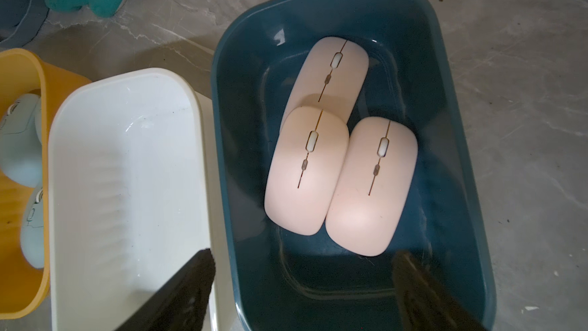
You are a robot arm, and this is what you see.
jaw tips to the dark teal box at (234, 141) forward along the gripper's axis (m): 0.10
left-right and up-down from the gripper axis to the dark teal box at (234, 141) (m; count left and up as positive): [0.05, 0.00]
